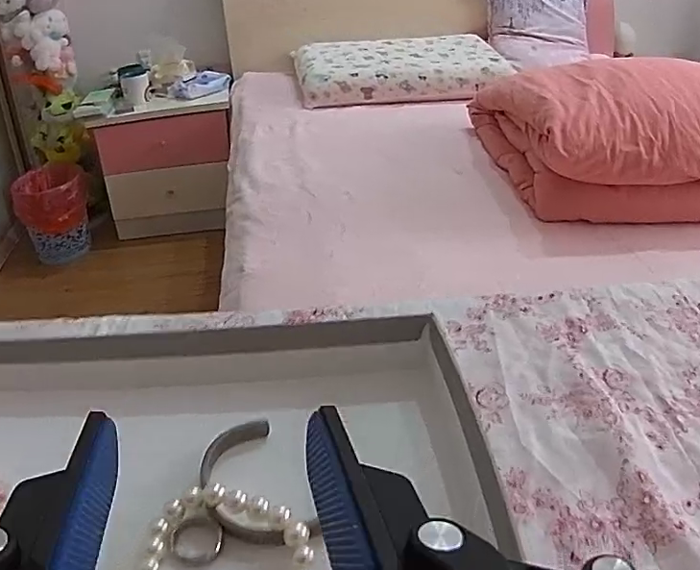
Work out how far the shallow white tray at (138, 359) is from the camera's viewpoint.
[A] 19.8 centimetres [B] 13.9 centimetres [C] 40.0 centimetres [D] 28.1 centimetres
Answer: [D] 28.1 centimetres
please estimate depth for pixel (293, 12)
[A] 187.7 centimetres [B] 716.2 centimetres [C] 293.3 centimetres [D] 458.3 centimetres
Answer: [A] 187.7 centimetres
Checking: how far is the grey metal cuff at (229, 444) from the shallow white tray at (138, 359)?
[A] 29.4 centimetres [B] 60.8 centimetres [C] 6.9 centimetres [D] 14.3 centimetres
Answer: [C] 6.9 centimetres
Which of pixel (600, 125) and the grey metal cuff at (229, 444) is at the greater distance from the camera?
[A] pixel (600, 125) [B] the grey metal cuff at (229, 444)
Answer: [A] pixel (600, 125)
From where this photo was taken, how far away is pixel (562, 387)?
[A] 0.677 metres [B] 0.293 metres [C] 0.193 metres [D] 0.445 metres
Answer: [B] 0.293 metres
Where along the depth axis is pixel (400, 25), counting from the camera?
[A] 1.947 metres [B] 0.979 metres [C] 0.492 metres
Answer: [A] 1.947 metres
